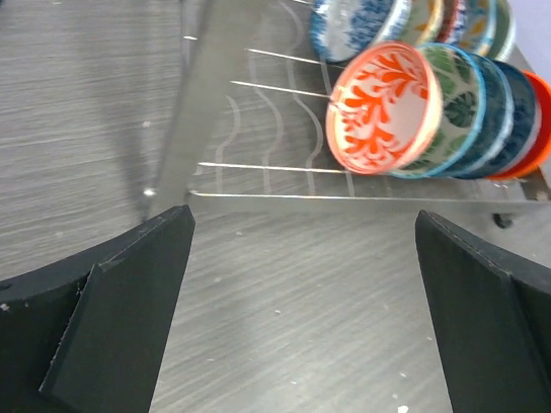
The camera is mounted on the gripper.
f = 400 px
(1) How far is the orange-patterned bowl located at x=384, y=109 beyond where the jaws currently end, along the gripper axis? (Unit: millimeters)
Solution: Around 196 millimeters to go.
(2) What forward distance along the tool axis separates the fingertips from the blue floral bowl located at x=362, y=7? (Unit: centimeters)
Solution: Close to 32.3 centimeters.
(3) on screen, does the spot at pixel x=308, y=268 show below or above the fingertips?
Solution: In the frame, the spot at pixel x=308, y=268 is below the fingertips.
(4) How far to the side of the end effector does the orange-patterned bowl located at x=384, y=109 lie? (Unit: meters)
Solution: 0.071 meters to the right or so.
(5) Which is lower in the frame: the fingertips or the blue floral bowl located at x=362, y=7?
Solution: In the frame, the fingertips appear lower than the blue floral bowl located at x=362, y=7.
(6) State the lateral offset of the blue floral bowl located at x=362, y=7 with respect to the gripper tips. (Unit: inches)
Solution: Roughly 2.3 inches to the right.
